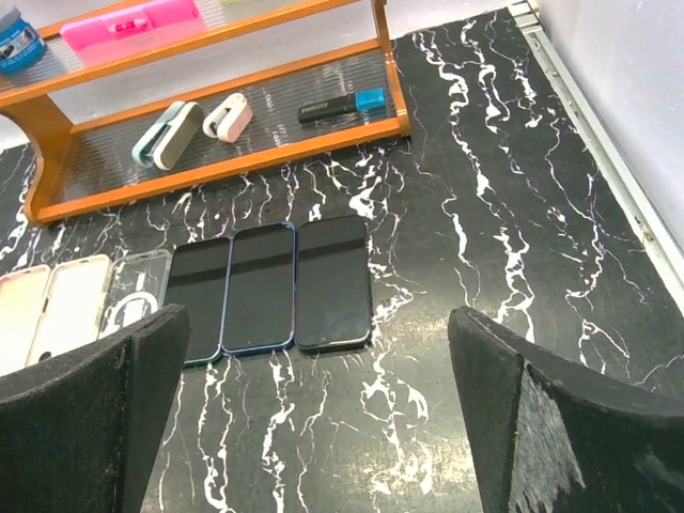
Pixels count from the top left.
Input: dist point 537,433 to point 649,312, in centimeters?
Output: 35.1
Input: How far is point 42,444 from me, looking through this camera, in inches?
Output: 2.9
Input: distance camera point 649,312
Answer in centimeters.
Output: 36.7
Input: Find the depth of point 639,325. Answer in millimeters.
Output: 363
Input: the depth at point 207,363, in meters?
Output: 0.435
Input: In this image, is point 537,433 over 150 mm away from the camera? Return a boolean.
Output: false
